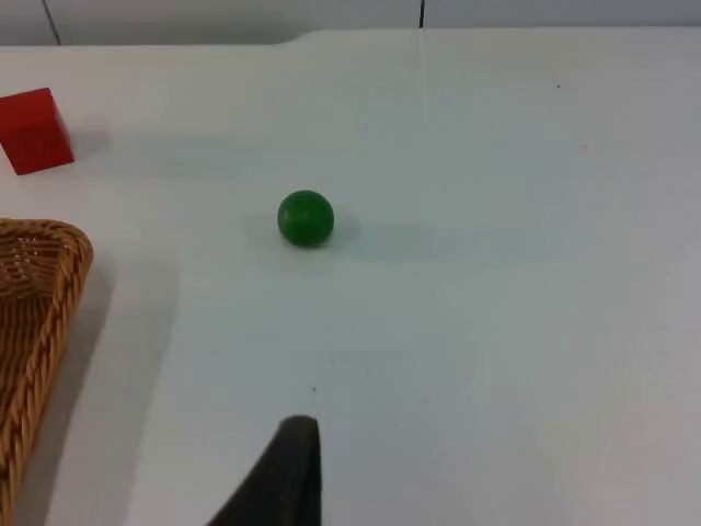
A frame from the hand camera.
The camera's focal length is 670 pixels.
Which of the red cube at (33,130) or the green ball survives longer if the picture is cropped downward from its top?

the green ball

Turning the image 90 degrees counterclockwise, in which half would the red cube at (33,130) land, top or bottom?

bottom

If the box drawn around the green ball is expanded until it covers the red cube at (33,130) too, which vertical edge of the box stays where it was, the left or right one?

right

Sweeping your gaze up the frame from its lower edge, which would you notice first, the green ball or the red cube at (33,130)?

the green ball

